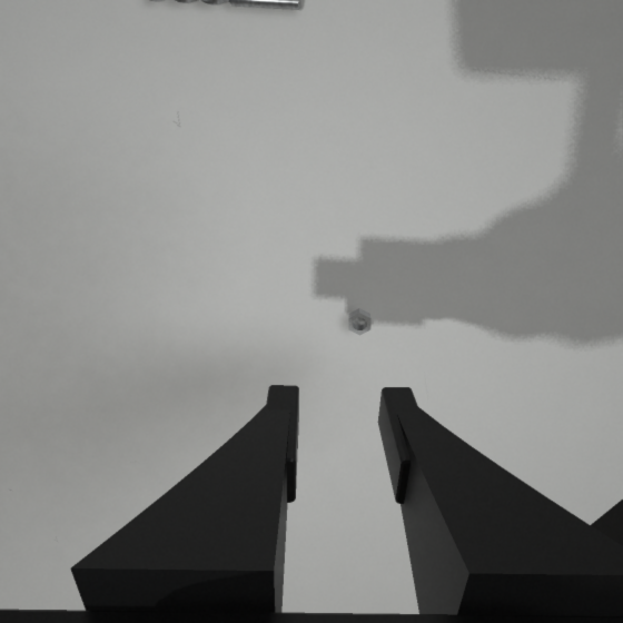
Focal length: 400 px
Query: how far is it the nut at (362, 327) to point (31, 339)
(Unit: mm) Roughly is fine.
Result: approx. 165 millimetres
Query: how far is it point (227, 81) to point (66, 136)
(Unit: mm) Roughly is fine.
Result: approx. 69 millimetres
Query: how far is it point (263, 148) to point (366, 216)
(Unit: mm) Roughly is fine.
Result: approx. 48 millimetres
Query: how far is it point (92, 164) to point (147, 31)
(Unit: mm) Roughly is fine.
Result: approx. 54 millimetres
